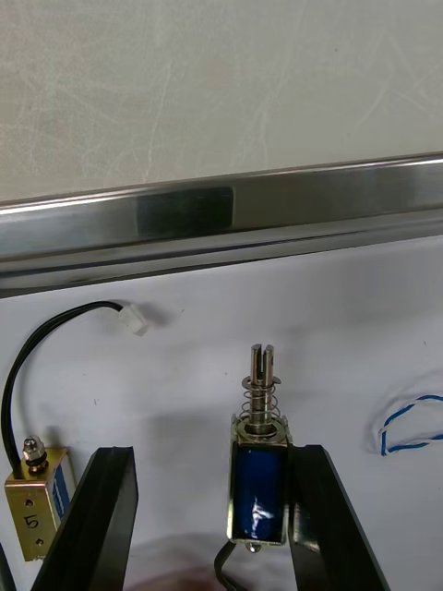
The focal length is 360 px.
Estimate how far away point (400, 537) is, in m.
0.140
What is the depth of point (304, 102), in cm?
10.6
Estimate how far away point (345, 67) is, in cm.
10.5
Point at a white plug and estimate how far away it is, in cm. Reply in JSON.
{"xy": [133, 317], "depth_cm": 11.2}
